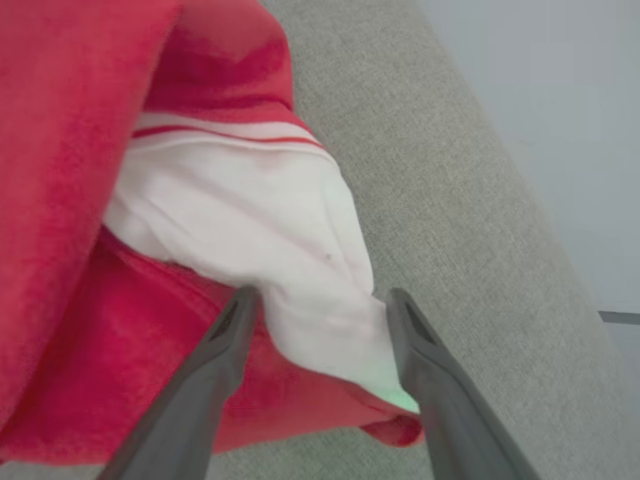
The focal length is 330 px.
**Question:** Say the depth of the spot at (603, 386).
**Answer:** The camera is 22.3cm from the spot at (603, 386).

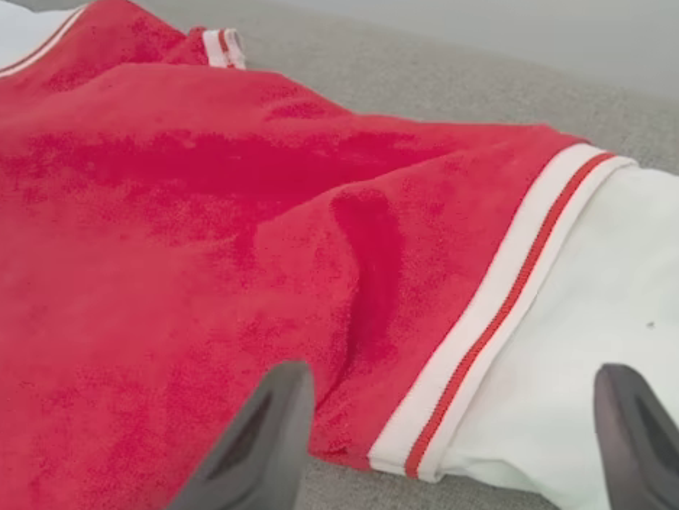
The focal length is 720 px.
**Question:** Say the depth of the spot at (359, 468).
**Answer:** The camera is 20.6cm from the spot at (359, 468).

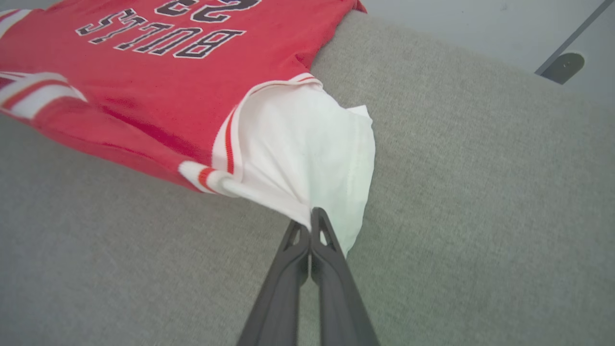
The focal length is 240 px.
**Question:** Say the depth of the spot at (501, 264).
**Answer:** The camera is 15.6cm from the spot at (501, 264).

